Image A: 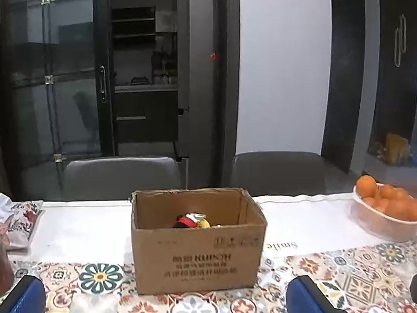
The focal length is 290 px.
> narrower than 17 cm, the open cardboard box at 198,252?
No
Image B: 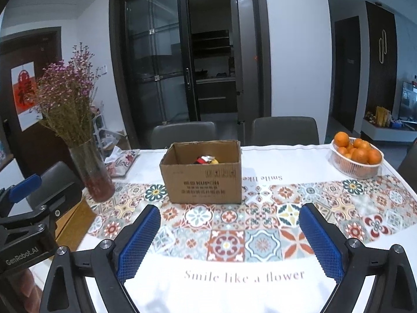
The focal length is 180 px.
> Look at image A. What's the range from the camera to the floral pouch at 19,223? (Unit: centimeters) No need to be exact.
~68 cm
